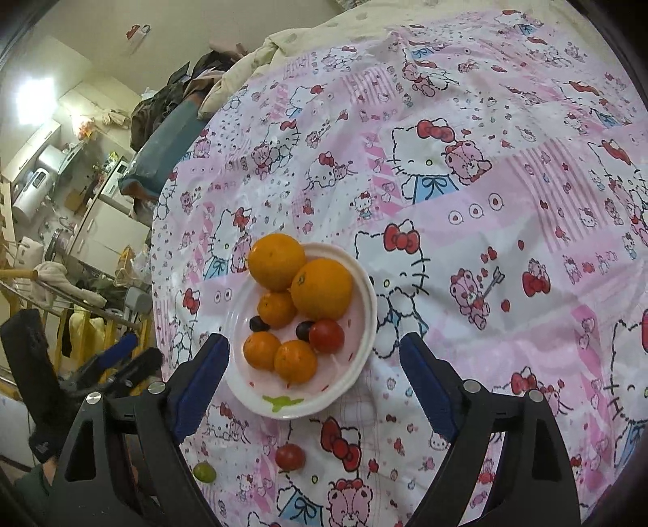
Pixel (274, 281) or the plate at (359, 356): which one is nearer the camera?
The plate at (359, 356).
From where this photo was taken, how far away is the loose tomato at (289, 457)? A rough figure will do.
Around 19 cm.
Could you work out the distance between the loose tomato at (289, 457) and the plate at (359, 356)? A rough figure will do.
Around 12 cm.
